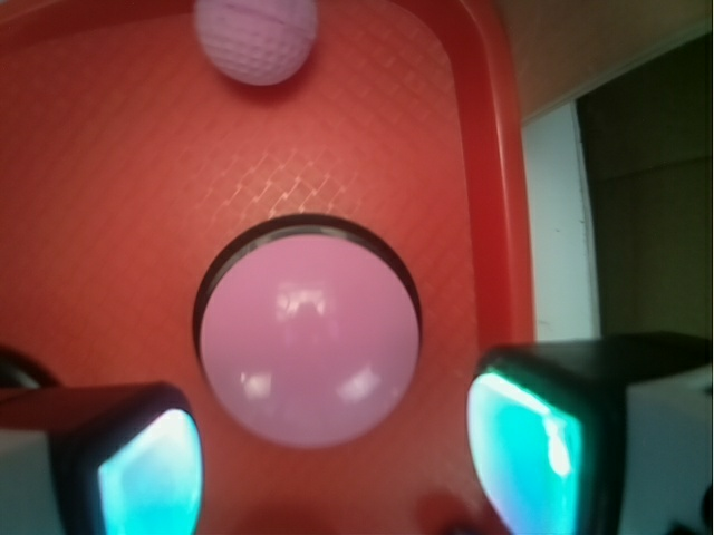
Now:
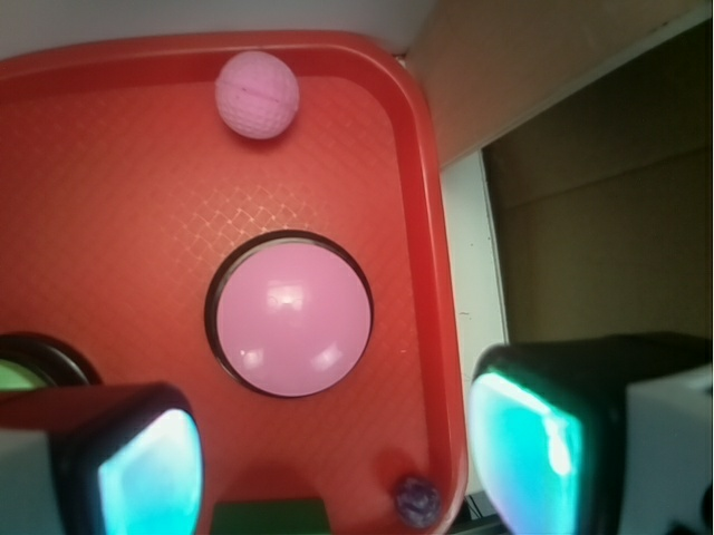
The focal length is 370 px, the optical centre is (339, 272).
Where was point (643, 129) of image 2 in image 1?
out of view
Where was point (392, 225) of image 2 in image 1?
[448, 204]
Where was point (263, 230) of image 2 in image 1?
[272, 213]
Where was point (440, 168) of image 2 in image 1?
[521, 123]
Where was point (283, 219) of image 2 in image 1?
[299, 197]
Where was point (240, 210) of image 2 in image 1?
[240, 186]
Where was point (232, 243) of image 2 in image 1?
[230, 232]
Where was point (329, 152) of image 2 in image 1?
[362, 102]
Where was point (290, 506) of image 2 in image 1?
out of view
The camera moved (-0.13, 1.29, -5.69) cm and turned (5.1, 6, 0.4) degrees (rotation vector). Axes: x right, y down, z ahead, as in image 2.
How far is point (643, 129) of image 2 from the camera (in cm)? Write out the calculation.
Same point in image 1: out of view, so can't triangulate
Estimated depth ≈ 15.5 cm
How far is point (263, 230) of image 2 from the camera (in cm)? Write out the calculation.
Same point in image 1: (272, 213)
Lens distortion: small
With the camera's turn undone = (272, 213) rotated by (-5.1, -6, -0.4) degrees = (232, 246)
Shift in x = 232 − 263 = -31 px
Pixels from centre = 232 − 339 = -107 px
Depth = (focal length × move right − pixels from centre × move ahead) ÷ shift = (370 × (-0.13) − (-107) × (-5.69)) ÷ (-31) = (-48.1 − 608.83) ÷ (-31) = -656.93 ÷ (-31) = 21.2 cm
